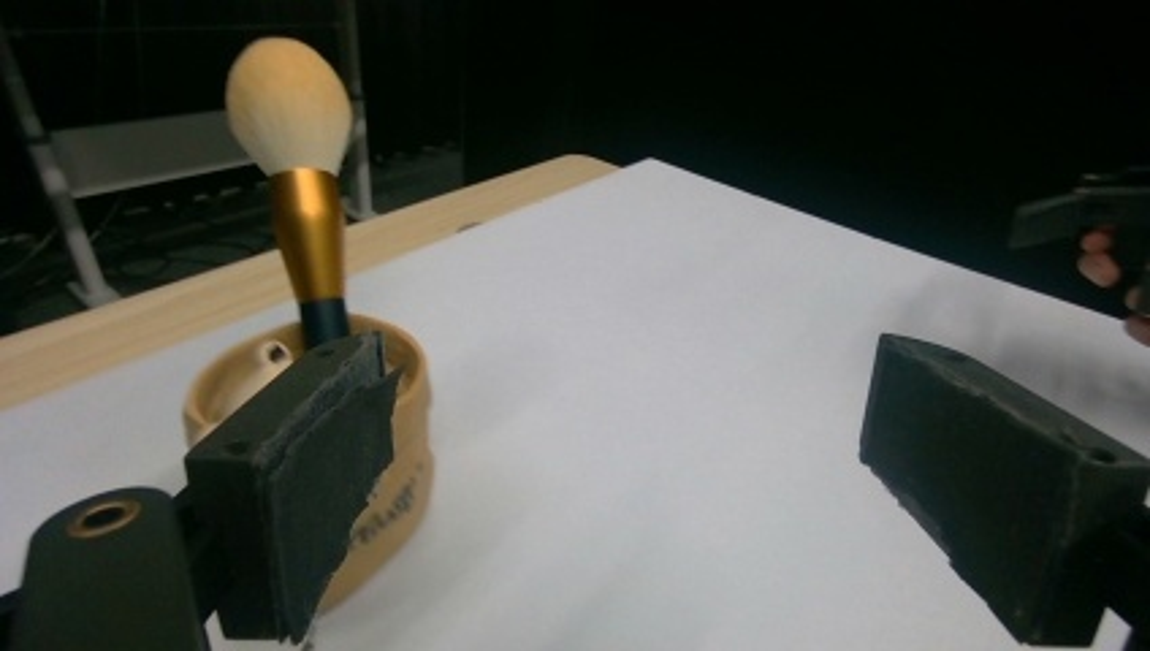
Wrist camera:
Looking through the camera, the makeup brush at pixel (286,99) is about 20.2 centimeters away.
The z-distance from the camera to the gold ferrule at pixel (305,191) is 20.8 centimeters.
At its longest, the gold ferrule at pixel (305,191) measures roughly 4.7 centimeters.
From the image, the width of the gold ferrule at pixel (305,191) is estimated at 2.2 centimeters.
